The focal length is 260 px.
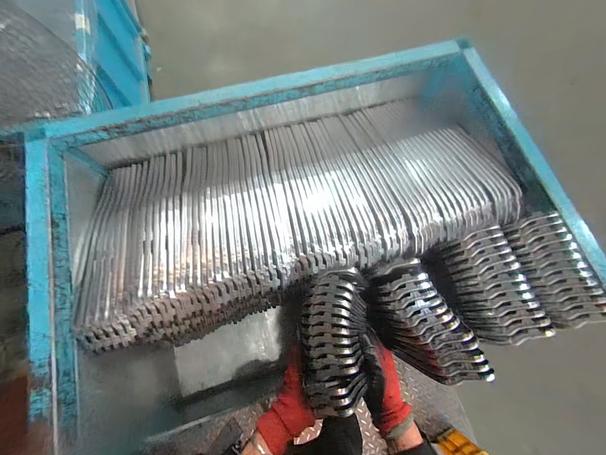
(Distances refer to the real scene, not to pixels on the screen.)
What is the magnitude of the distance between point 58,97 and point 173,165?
890 millimetres

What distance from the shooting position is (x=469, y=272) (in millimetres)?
460

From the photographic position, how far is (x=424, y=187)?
0.563 m

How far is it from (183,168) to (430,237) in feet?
1.978

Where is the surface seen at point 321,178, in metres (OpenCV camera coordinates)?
(0.043, -0.112, 0.589)

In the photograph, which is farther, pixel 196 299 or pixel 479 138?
pixel 479 138

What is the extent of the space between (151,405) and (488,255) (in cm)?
86.0

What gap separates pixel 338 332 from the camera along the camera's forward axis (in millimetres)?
382

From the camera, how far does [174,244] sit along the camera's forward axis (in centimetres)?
50.4

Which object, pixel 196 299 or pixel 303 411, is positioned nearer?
pixel 303 411

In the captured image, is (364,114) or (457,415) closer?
(364,114)

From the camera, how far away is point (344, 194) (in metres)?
0.561

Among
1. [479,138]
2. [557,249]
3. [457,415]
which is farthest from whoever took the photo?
[457,415]

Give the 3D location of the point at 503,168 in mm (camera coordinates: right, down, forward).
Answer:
(450, -132, 572)

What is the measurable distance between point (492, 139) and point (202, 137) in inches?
27.77

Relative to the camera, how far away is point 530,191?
53.6 cm

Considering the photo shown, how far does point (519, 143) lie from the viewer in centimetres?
55.5

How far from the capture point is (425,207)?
53.1 cm

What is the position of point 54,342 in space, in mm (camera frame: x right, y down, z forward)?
(-394, 182, 405)

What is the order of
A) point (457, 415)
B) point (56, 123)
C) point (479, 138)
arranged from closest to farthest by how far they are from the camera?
point (56, 123)
point (479, 138)
point (457, 415)

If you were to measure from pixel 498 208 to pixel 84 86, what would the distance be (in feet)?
4.932

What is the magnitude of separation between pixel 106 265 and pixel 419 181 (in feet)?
2.181

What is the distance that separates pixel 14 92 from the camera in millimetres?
1070
